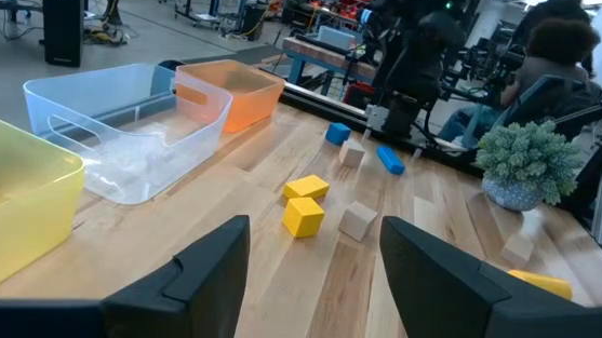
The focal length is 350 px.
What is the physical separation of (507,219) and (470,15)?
1.063 ft

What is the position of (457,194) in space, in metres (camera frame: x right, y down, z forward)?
(0.266, 0.044, 0.601)

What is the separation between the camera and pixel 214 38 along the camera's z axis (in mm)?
4697

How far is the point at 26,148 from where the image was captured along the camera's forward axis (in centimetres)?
27.0

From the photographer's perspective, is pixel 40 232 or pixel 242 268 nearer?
pixel 242 268

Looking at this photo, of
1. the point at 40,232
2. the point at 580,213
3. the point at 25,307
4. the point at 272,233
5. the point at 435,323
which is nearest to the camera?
the point at 25,307

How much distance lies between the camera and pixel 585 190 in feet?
2.197

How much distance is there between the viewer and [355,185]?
519mm

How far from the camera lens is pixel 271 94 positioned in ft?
2.018

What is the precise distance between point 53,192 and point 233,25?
4.891 m

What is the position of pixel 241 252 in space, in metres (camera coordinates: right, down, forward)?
(-0.015, 0.021, 0.088)

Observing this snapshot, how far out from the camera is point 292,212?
367mm

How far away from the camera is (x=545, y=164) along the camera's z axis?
53.7cm

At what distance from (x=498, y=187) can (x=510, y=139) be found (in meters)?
0.080

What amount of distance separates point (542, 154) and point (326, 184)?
1.141 feet

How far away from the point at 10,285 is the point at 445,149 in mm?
715

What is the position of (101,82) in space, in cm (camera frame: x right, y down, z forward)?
(-23.6, -10.2, 40.3)

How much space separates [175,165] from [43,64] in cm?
326.3

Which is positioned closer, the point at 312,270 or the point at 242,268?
the point at 242,268

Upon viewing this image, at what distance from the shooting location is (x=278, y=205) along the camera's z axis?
0.409 meters

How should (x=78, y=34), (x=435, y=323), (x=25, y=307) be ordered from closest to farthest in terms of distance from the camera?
(x=25, y=307)
(x=435, y=323)
(x=78, y=34)

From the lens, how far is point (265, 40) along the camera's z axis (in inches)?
172.90

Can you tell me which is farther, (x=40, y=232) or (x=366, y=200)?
(x=366, y=200)
